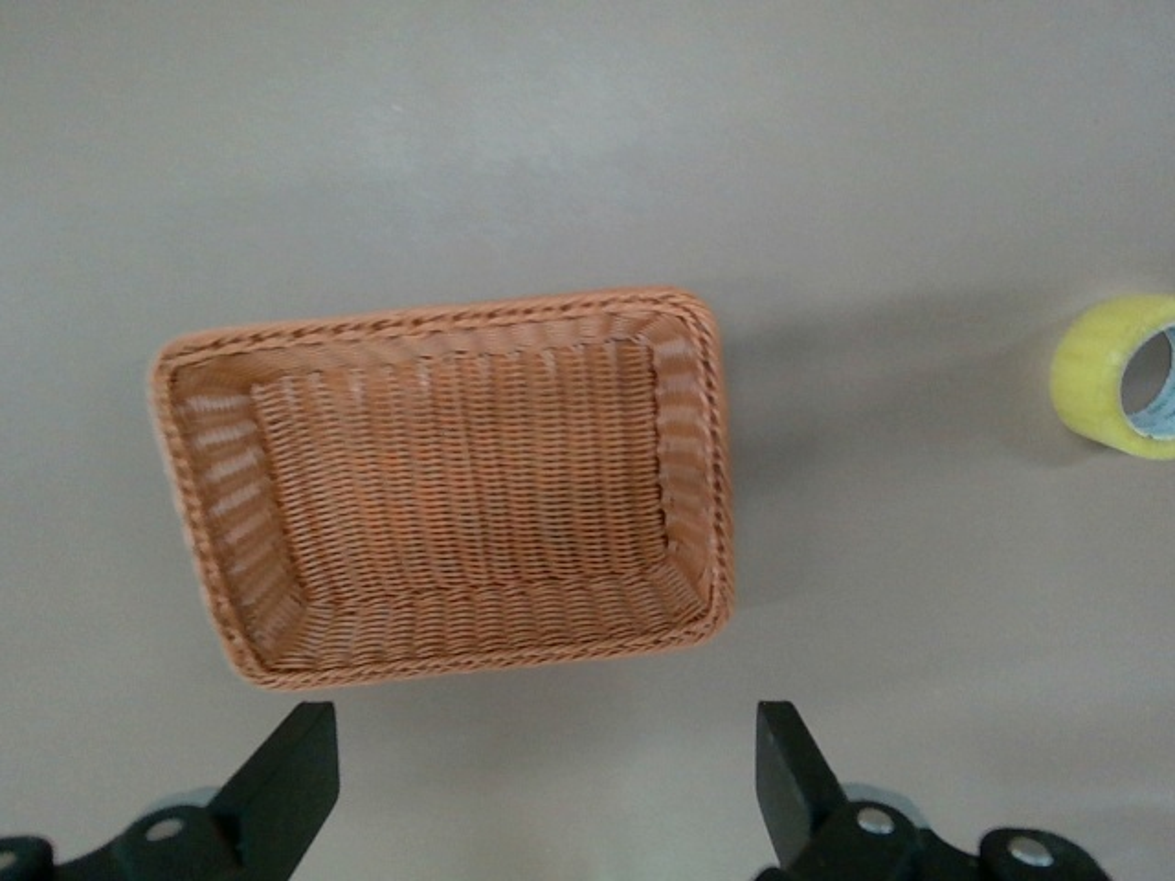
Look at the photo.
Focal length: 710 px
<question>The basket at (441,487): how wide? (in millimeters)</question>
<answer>241 mm.</answer>
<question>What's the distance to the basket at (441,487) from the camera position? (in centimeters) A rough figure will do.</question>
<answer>51 cm.</answer>
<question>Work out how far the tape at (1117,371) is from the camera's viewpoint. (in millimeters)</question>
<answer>465 mm.</answer>
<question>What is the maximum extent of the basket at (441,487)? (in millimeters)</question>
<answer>341 mm.</answer>
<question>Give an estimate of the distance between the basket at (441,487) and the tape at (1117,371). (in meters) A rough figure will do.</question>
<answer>0.46 m.</answer>
